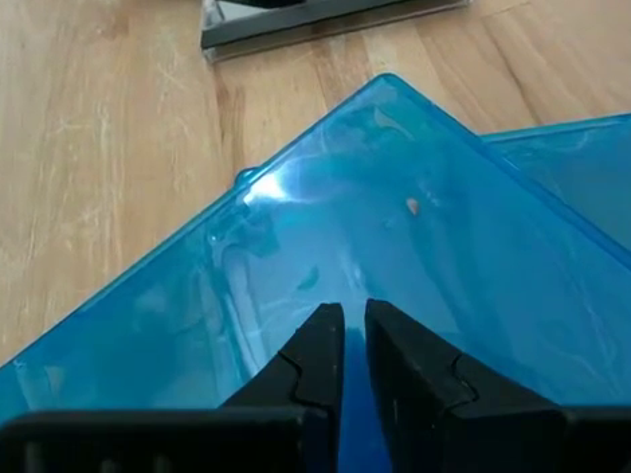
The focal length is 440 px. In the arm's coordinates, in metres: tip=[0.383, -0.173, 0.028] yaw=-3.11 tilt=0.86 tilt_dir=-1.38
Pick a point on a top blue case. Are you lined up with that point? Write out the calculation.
Top blue case: pixel (320, 245)
Spot straight below the gripper: (361, 346)
Error right in the picture ≈ -0.009 m
Error up in the picture ≈ 0.025 m
Picture right, in the arm's axes = (cos(yaw), sin(yaw)) = (cos(-3.11), sin(-3.11)) = (-1.000, -0.032)
Picture up, in the arm's axes = (-sin(yaw), cos(yaw)) = (0.032, -1.000)
Move = error right × picture right + error up × picture up = -0.009 × (-1.000, -0.032) + 0.025 × (0.032, -1.000) = (0.010, -0.025) m
New position = tip + move = (0.383, -0.173) + (0.010, -0.025) = (0.393, -0.198) m
Length of the move = √(0.010² + (-0.025)²) = 0.027 m
Lined up (within 0.02 m)? 0.027 ≥ 0.02, so no
